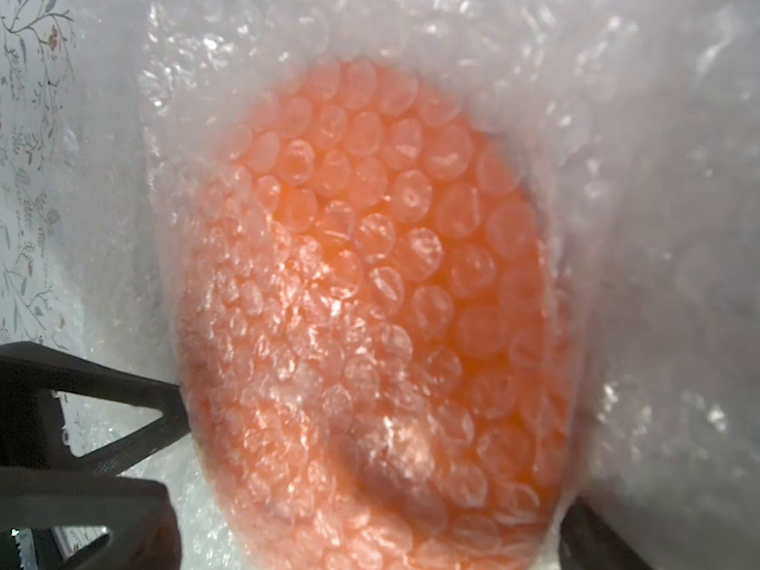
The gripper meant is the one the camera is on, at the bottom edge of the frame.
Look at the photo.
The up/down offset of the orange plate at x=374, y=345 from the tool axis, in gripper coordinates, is 2.4 cm up.
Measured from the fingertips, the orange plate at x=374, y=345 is 3.8 cm away.
